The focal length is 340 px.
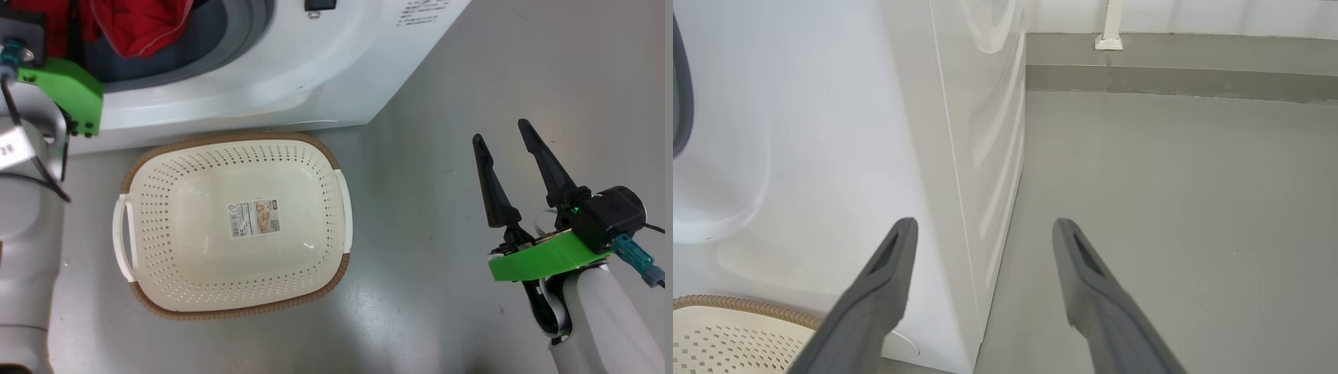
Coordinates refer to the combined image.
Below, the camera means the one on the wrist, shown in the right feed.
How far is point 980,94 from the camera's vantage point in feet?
0.890

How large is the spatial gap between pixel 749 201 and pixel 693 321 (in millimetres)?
225

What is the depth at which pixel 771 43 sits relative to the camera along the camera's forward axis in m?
0.129

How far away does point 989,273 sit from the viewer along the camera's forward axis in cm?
40.6

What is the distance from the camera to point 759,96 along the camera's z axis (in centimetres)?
17.0

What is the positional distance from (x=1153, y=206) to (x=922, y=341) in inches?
17.15

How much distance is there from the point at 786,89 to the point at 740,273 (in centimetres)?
24.3

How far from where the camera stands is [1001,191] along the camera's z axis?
424 millimetres

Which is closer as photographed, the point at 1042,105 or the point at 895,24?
the point at 895,24

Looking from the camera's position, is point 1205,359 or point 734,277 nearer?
point 734,277

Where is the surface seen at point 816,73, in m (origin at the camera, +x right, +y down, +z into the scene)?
(-0.082, -0.049, 0.137)

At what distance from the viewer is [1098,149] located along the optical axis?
2.290 feet

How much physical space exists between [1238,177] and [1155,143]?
15.1cm

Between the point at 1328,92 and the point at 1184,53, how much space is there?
1.030ft

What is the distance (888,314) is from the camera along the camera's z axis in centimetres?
7.3

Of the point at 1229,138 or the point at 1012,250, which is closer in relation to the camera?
the point at 1012,250

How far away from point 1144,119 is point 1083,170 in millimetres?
223

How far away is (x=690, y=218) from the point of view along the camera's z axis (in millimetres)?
276

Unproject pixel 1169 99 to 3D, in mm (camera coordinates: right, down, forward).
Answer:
(376, -202, 814)

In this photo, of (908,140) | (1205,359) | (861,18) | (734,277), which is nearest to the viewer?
(861,18)

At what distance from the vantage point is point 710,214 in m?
0.266

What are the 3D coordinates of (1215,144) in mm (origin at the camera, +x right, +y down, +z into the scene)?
(411, -85, 703)

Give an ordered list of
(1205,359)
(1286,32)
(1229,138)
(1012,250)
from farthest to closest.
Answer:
(1286,32)
(1229,138)
(1012,250)
(1205,359)
